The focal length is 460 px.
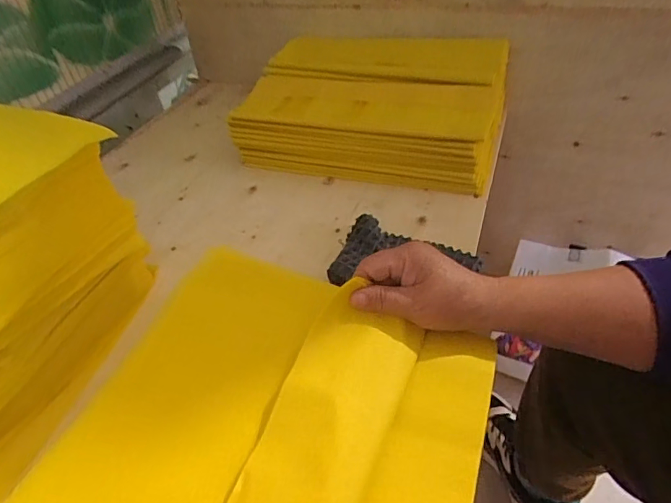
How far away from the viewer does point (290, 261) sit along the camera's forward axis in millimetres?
558

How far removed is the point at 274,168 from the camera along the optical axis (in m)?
0.710

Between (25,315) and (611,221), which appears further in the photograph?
(611,221)

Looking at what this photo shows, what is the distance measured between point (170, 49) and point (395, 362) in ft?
3.020

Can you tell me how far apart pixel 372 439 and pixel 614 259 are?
760mm

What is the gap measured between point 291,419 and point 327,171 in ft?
1.440

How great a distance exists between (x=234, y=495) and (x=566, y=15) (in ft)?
2.633

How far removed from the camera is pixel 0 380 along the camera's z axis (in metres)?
0.392

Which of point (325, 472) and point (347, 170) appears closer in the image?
point (325, 472)

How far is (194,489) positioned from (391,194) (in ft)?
1.483

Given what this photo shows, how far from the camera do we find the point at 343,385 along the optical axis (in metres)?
0.326

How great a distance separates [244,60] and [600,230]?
875 millimetres

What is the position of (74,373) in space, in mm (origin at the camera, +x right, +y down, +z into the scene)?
(-259, 121, 452)

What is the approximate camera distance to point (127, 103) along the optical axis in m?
0.945

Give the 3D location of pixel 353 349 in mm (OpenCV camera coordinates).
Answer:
(13, 75, 348)

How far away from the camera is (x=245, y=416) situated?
0.331 metres

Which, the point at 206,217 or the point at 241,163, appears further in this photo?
the point at 241,163

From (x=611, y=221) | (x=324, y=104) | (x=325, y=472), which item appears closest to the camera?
(x=325, y=472)

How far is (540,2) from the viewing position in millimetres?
719

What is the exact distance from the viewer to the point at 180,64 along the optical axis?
3.406 feet

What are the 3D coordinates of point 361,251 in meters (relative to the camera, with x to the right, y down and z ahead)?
(0.031, 0.000, 0.528)

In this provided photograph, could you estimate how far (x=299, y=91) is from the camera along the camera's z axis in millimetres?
738

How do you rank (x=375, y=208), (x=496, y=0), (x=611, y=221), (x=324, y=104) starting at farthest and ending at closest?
1. (x=611, y=221)
2. (x=496, y=0)
3. (x=324, y=104)
4. (x=375, y=208)
